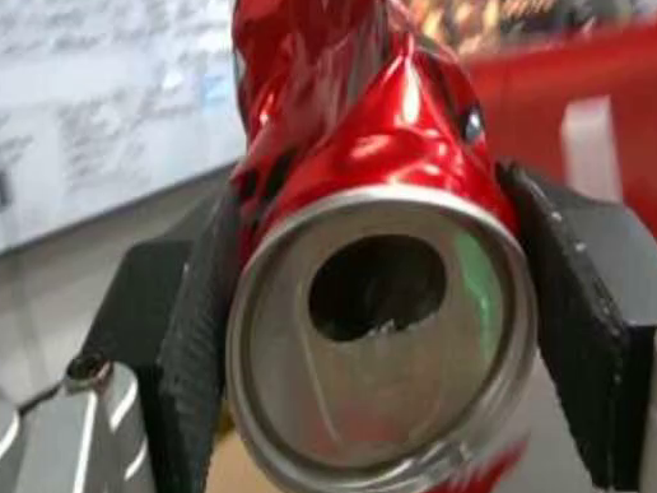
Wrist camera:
Tell me the distance from the viewpoint to the spot at pixel column 77, row 116.
=> 2.40 meters.
Tell me the distance from the viewpoint to the spot at pixel column 55, row 293.
=> 2.57 meters.
Tell me the distance from the viewpoint to the spot at pixel column 26, row 289.
=> 2.47 meters.
Tell me the distance from the viewpoint to the spot at pixel column 573, row 115.
=> 0.35 meters.
Tell me the distance from the viewpoint to the spot at pixel column 120, row 120.
=> 2.55 meters.
Tell me the distance from the viewpoint to the spot at pixel column 96, row 100.
=> 2.46 meters.
Between the spot at pixel column 98, row 148 and the spot at pixel column 55, row 293, what's the distance?
=> 0.50 meters.
Camera distance of the spot at pixel column 98, row 148?
=> 2.48 meters.
